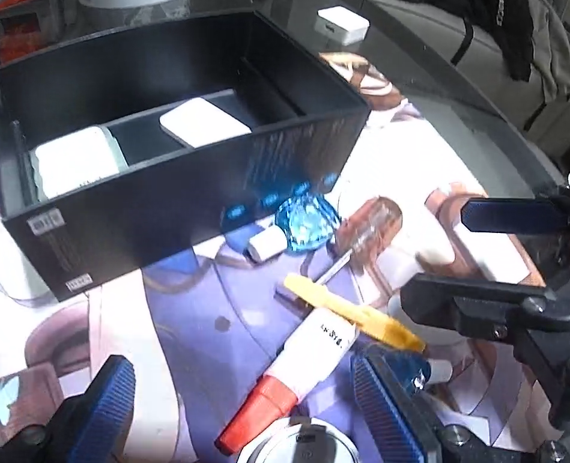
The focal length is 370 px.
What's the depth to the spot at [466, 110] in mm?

~371 millimeters

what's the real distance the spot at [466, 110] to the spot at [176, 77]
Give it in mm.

~316 millimeters

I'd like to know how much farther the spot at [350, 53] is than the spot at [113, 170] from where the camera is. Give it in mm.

~185 millimeters

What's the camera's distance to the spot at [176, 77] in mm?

~229 millimeters

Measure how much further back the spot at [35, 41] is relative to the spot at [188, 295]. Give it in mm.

~121 millimeters

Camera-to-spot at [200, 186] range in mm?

~154 millimeters

